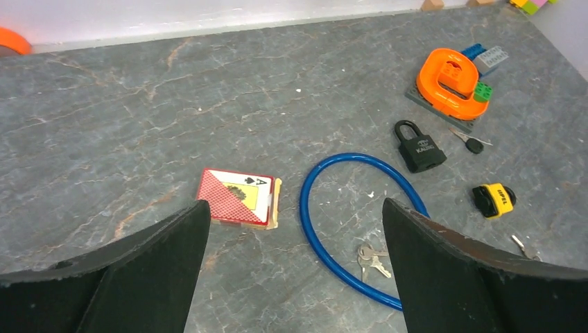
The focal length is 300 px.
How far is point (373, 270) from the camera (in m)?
0.379
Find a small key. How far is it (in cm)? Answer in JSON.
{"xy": [528, 249], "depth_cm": 43.2}
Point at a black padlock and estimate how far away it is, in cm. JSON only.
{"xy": [423, 156], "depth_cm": 43.9}
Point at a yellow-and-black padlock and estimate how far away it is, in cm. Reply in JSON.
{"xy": [495, 199], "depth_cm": 42.4}
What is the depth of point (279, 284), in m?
0.353
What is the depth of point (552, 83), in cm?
61.7
